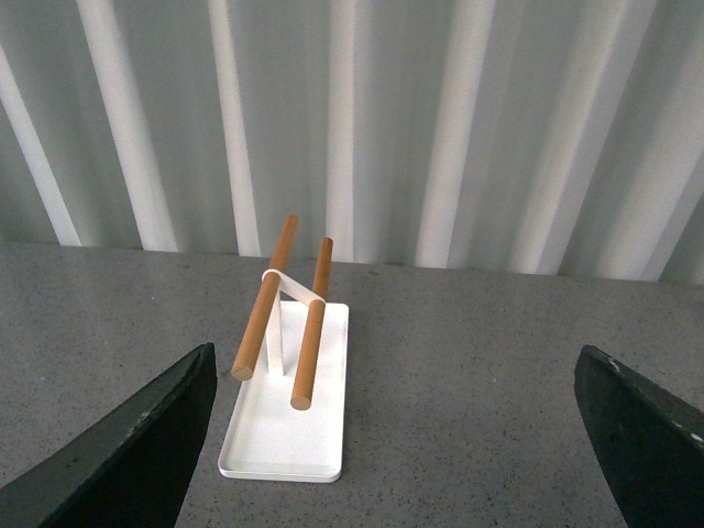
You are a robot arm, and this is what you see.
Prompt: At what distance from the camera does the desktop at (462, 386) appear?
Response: ~0.483 m

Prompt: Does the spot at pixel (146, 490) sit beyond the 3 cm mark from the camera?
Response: Yes

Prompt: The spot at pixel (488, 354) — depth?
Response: ~0.530 m

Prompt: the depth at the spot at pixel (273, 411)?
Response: ~0.441 m

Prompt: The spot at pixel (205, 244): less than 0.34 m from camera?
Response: No

